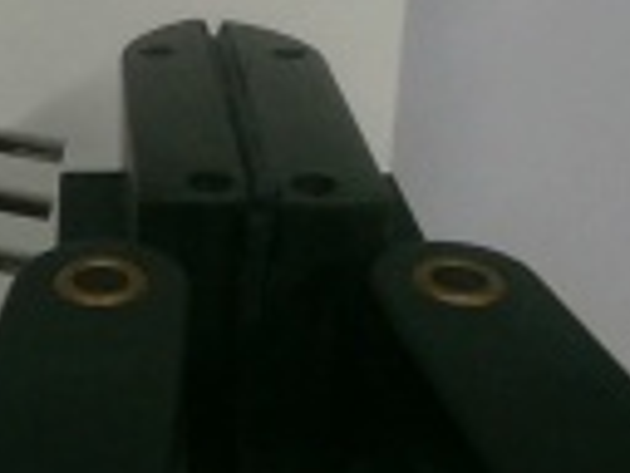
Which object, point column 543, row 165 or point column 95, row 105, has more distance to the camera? Point column 543, row 165 is the farther one.
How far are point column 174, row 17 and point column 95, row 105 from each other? ~15 mm
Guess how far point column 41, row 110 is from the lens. 115 mm or so.
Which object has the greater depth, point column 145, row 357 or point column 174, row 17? Looks like point column 174, row 17.
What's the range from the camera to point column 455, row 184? Depth: 156 mm.
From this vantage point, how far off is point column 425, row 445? I'd estimate 71 mm.
